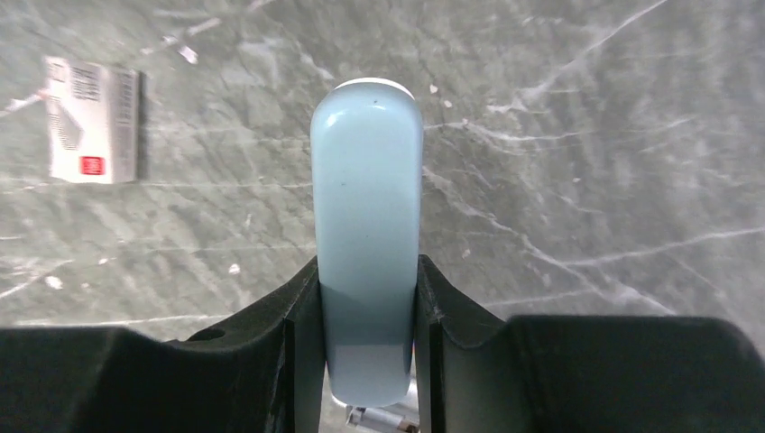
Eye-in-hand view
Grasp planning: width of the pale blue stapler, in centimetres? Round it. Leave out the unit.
3
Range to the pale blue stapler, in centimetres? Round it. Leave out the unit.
10
